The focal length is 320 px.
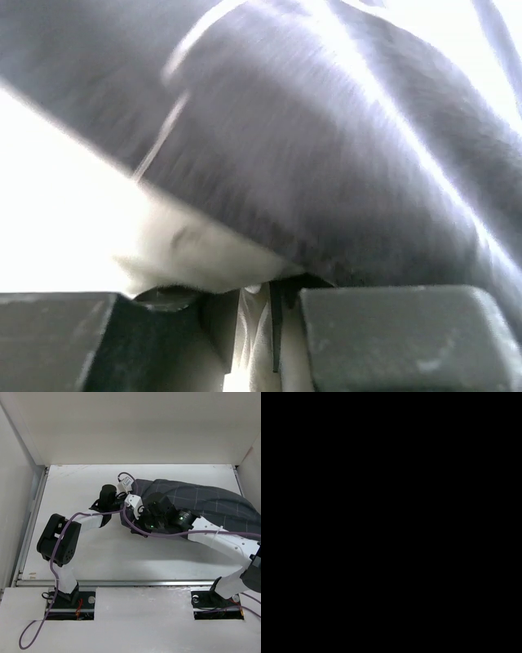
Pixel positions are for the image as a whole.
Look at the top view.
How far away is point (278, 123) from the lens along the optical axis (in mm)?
81

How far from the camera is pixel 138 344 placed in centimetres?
4.2

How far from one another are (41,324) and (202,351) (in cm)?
4.3

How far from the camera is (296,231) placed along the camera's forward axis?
0.255 feet

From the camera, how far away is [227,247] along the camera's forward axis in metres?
0.07

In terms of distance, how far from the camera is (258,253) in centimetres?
7.6

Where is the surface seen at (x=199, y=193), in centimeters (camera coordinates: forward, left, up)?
(7.3, 1.5, 0.1)

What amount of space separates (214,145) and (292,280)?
0.130ft

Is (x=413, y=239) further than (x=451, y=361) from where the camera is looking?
Yes

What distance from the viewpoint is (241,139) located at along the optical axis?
78mm

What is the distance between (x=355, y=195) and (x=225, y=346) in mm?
63

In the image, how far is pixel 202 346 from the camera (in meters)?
0.07

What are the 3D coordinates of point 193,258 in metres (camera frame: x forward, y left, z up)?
(0.078, 0.017, -0.014)

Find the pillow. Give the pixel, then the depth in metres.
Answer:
(192,246), 0.077 metres

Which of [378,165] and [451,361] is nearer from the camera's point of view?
[451,361]

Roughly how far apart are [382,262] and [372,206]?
15mm

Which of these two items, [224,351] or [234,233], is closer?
[234,233]

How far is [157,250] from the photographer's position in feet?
0.26
